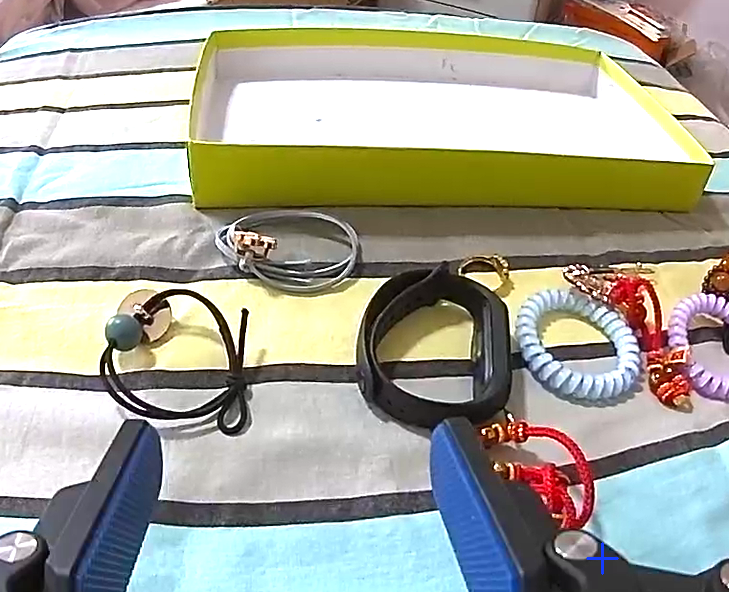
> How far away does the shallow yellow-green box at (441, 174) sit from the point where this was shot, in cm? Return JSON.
{"estimate_cm": 26.2}
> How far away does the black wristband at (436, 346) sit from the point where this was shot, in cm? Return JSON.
{"estimate_cm": 21.9}
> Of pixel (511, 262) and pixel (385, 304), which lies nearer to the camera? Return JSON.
{"estimate": "pixel (385, 304)"}
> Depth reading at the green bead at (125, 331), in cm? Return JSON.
{"estimate_cm": 19.1}
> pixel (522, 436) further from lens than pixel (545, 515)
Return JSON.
{"estimate": true}
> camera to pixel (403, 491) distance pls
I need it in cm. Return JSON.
{"estimate_cm": 17.4}
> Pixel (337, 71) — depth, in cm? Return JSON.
{"estimate_cm": 36.9}
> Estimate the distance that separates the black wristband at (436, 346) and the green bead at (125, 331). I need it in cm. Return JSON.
{"estimate_cm": 11.3}
